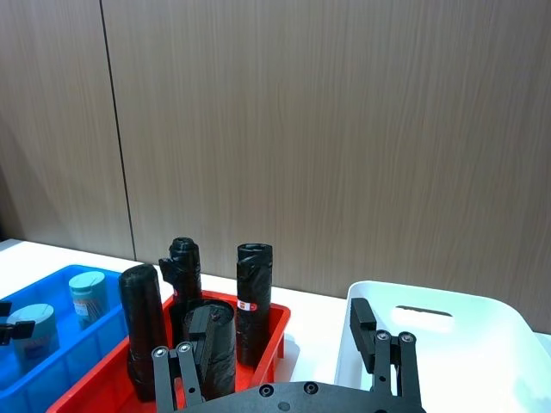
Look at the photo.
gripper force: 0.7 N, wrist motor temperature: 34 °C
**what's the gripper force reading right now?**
the gripper force is 0.7 N.

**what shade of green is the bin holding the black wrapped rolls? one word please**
red

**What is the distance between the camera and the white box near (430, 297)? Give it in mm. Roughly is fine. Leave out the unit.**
429

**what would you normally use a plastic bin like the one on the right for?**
storing or carrying things

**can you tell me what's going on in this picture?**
a black gripper is in front of a white table with blue, red and white plastic bins on it, some holding jars and black wrapped items, against a wood-look panel wall.

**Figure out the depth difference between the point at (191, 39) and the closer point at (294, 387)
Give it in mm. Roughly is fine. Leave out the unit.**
461

